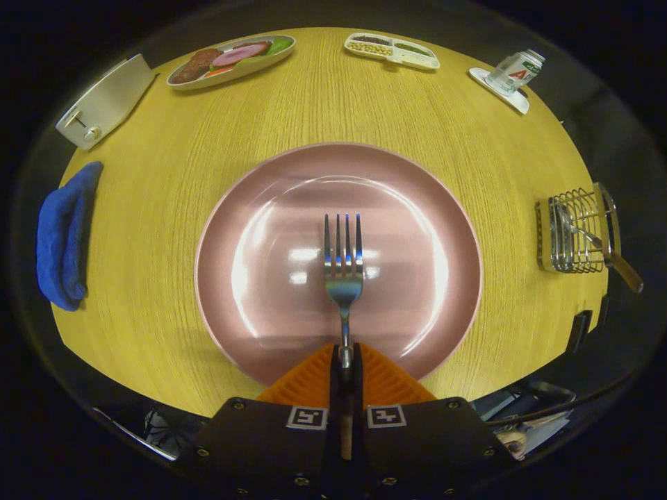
How far does point (x=294, y=276) lie from the point of view of this shot? Use centimeters. Tell me briefly.
Answer: Somewhere near 15.6 centimetres.
How far does point (x=476, y=179) lie from the point of view of this shot? Use centimeters. Tell me briefly.
Answer: Somewhere near 19.1 centimetres.
How far does point (x=440, y=167) lie from the point of view of this shot? Use centimeters. Tell me briefly.
Answer: Somewhere near 18.9 centimetres.
